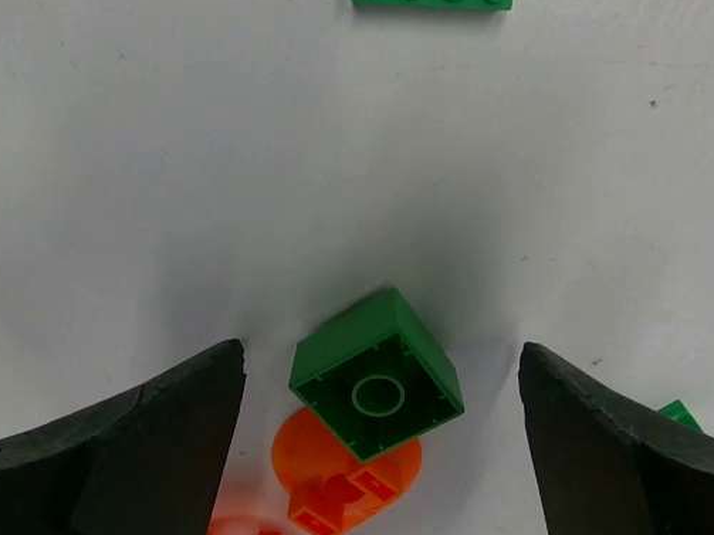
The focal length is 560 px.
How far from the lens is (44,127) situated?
131mm

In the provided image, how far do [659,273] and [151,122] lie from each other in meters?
0.132

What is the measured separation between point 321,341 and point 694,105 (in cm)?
10.5

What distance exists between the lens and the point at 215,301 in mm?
151

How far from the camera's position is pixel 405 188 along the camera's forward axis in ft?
0.442

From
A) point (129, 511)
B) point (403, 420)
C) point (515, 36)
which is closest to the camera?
point (129, 511)

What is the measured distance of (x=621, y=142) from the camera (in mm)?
128

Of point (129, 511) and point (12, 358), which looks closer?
point (129, 511)

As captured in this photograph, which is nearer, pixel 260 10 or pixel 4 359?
pixel 260 10

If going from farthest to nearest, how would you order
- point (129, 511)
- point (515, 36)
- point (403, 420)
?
point (403, 420) > point (515, 36) > point (129, 511)

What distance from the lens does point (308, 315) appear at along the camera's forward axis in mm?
152

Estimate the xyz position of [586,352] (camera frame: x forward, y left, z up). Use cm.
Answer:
(15.5, -6.6, -2.4)

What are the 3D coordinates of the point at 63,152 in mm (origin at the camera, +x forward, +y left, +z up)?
(134, 67, 26)

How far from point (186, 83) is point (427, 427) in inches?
3.86

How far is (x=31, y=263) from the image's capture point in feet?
0.482

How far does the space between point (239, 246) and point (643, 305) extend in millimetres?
110

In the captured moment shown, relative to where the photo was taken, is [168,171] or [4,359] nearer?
[168,171]

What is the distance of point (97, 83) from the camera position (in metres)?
0.126

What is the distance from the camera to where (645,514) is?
6.8cm

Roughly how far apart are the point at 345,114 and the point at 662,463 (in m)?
0.094

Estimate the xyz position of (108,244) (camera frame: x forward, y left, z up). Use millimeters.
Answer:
(144, 62, 6)

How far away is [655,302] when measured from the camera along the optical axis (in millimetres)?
147

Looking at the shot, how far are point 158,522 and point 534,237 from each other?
104 millimetres
